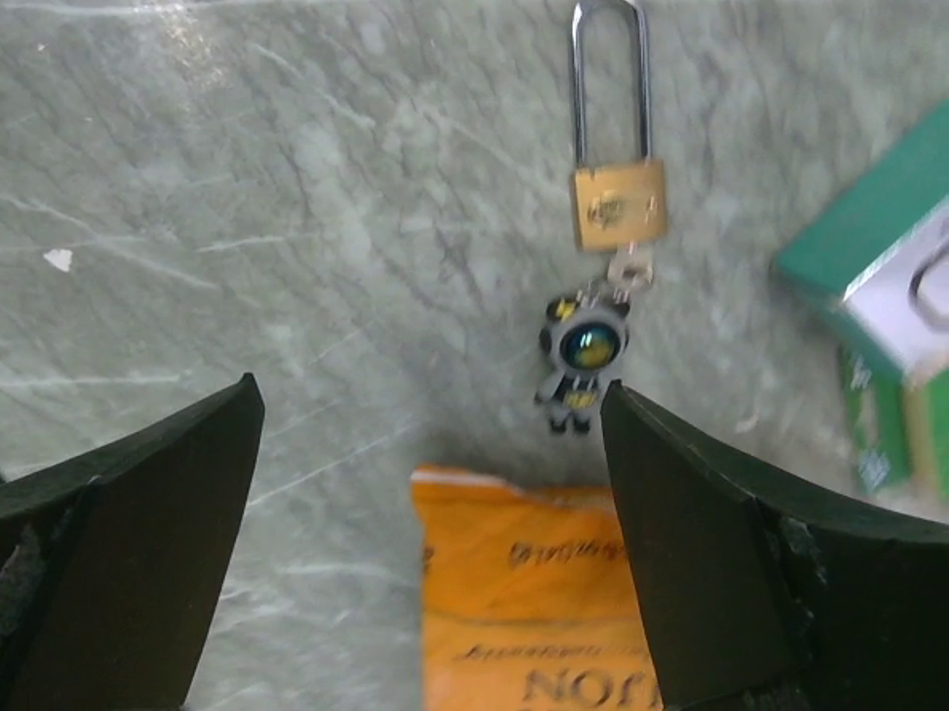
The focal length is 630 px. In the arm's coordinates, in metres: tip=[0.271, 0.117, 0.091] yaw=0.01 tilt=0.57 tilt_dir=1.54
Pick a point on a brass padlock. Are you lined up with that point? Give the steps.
Brass padlock: pixel (618, 200)
Where the gripper would land: (432, 306)
Gap right in the picture ~ 0.060 m
Gap up in the picture ~ 0.038 m
Picture right, in the arm's axes = (cos(yaw), sin(yaw)) = (cos(0.01), sin(0.01)) = (1.000, 0.010)
Picture up, in the arm's axes = (-sin(yaw), cos(yaw)) = (-0.010, 1.000)
Move = gap right * picture right + gap up * picture up = 0.060 * (1.000, 0.010) + 0.038 * (-0.010, 1.000) = (0.060, 0.039) m
Goal = tip + move = (0.271, 0.117) + (0.060, 0.039) = (0.331, 0.156) m
Length of the move = sqrt(0.060**2 + 0.039**2) = 0.072 m
Lined up (within 0.02 m)? 0.072 >= 0.02, so no
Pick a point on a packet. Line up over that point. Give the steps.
Packet: pixel (531, 619)
Where the gripper would land: (432, 306)
Gap right in the picture ~ 0.037 m
Gap up in the picture ~ -0.119 m
Picture right, in the arm's axes = (cos(yaw), sin(yaw)) = (cos(0.01), sin(0.01)) = (1.000, 0.010)
Picture up, in the arm's axes = (-sin(yaw), cos(yaw)) = (-0.010, 1.000)
Move = gap right * picture right + gap up * picture up = 0.037 * (1.000, 0.010) + (-0.119) * (-0.010, 1.000) = (0.038, -0.119) m
Goal = tip + move = (0.271, 0.117) + (0.038, -0.119) = (0.309, -0.002) m
Length of the move = sqrt(0.038**2 + (-0.119)**2) = 0.125 m
Already lined up (within 0.02 m)? 0.125 >= 0.02, so no
